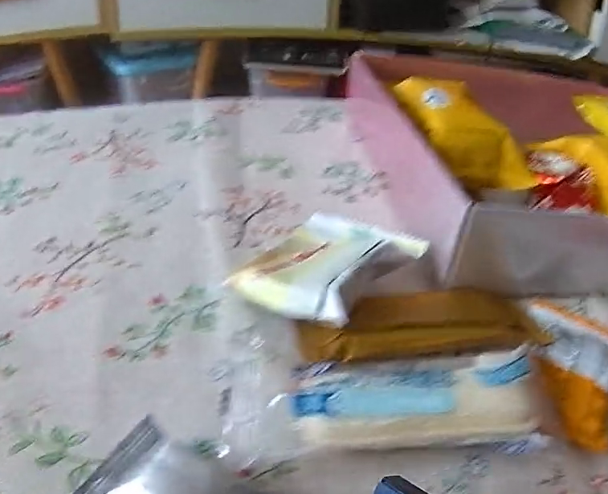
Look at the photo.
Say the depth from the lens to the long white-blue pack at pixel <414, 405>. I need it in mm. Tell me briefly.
192 millimeters from the camera.
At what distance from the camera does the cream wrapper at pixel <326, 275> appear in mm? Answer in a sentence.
Its depth is about 232 millimeters.
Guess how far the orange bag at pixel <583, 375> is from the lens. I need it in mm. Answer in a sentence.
The depth is 223 millimeters.
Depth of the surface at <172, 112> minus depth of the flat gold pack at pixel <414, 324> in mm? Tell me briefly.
Approximately 167 millimeters.
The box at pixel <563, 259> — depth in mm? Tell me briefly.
Roughly 263 millimeters.
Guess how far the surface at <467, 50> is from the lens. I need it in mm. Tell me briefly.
Looks like 1083 millimeters.
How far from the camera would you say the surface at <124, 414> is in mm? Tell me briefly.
Estimated at 200 millimeters.
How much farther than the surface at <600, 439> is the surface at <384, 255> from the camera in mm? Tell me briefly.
Approximately 51 millimeters.
